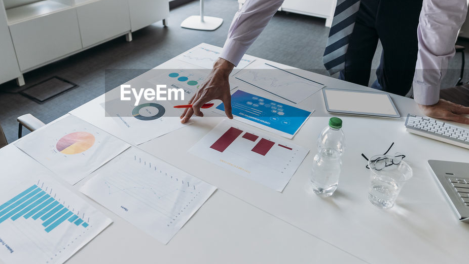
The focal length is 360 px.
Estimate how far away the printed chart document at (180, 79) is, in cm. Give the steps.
Opposite edges: (152, 69), (203, 82)
Actual size ~ 22.9 cm
Size in the image = sqrt((203 - 152)**2 + (82 - 69)**2) = 53 px
Distance from the camera = focal length * actual size / size in the image = 360 * 22.9 / 53 = 155.5 cm
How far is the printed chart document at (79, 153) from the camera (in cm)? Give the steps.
Opposite edges: (15, 143), (128, 146)
Actual size ~ 36.8 cm
Size in the image = sqrt((128 - 15)**2 + (146 - 143)**2) = 113 px
Distance from the camera = focal length * actual size / size in the image = 360 * 36.8 / 113 = 117.2 cm
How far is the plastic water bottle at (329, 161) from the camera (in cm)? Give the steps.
Opposite edges: (335, 116), (321, 196)
Actual size ~ 23.1 cm
Size in the image = sqrt((335 - 321)**2 + (196 - 116)**2) = 81 px
Distance from the camera = focal length * actual size / size in the image = 360 * 23.1 / 81 = 102.7 cm
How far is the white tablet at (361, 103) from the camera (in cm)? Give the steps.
Opposite edges: (324, 100), (395, 106)
Actual size ~ 27.5 cm
Size in the image = sqrt((395 - 324)**2 + (106 - 100)**2) = 71 px
Distance from the camera = focal length * actual size / size in the image = 360 * 27.5 / 71 = 139.4 cm
